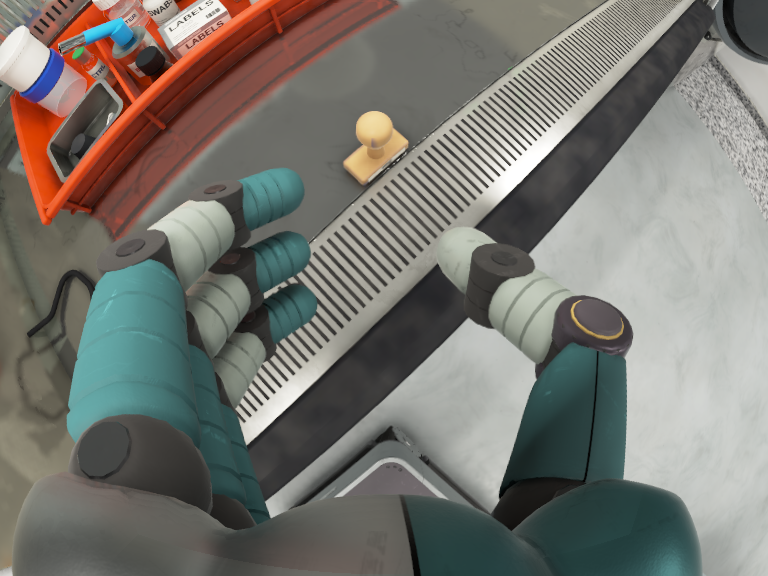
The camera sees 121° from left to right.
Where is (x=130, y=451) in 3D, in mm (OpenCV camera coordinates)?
(-43, 27, 47)

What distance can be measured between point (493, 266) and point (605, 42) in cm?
47.0

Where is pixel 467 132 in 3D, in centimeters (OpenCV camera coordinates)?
(8.8, -16.3, 35.2)

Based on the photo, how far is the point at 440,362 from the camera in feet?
3.58

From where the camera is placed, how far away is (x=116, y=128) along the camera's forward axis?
0.28 m

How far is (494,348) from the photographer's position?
1092 millimetres

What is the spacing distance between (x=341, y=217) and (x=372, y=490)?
722 mm

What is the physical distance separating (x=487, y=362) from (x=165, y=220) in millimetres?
1081

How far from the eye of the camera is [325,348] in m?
0.34

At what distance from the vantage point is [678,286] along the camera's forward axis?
1.10 metres

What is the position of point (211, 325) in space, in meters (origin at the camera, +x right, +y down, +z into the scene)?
(-0.071, 0.015, 0.139)

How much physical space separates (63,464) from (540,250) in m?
1.25

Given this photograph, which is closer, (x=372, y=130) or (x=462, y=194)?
(x=372, y=130)

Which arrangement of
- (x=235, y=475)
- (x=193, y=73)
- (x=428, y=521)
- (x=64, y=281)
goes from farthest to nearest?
(x=64, y=281) → (x=193, y=73) → (x=235, y=475) → (x=428, y=521)

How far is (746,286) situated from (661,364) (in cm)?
69.8

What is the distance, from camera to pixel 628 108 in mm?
331

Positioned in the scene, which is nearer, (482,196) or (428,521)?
(428,521)

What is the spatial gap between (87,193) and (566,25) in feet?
2.12

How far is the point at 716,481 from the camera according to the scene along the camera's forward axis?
3.391ft

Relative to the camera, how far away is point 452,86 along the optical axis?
35.4 centimetres

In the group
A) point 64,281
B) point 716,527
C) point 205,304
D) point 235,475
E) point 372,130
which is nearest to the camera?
point 235,475

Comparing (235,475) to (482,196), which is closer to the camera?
(235,475)

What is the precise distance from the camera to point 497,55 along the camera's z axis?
357 millimetres
